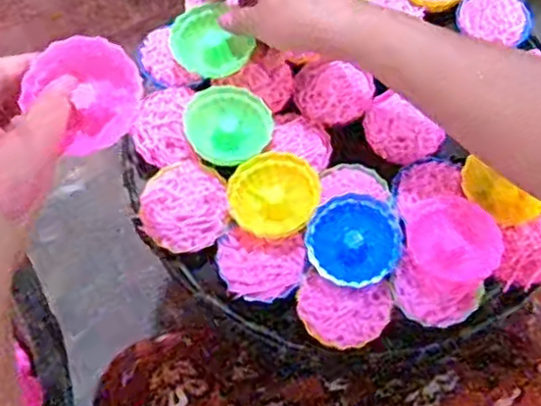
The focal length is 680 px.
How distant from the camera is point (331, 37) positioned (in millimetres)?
436

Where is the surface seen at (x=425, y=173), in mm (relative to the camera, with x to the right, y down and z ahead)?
(112, -22, 486)

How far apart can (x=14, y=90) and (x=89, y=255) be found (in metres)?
0.527

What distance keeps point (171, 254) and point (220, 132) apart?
0.294 feet

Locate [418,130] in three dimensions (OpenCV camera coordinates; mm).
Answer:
(110, -54, 501)

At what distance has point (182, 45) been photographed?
0.511 metres

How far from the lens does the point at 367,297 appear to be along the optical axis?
1.470ft

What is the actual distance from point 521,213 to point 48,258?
611 millimetres

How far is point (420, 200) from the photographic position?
18.56 inches

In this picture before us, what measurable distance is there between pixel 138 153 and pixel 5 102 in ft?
0.477

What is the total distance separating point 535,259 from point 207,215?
22.5 cm

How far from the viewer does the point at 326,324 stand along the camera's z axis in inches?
17.69

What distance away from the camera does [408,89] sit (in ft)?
1.391

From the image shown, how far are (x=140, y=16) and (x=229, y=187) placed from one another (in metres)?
0.706

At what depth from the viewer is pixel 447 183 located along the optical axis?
1.562ft

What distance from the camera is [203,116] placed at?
49.6 cm

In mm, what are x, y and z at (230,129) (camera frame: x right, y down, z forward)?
(-28, -53, 495)

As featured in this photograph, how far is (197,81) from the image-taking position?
0.523m
